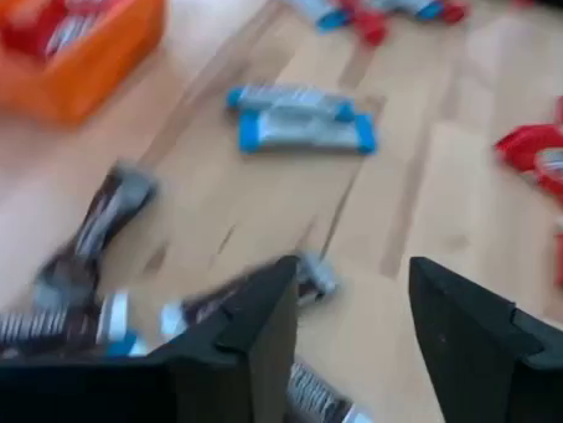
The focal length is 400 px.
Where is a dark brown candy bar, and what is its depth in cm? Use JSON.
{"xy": [68, 278], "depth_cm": 19.1}
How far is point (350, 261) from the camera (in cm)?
23.7
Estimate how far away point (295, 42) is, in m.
0.36
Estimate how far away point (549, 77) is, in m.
0.39
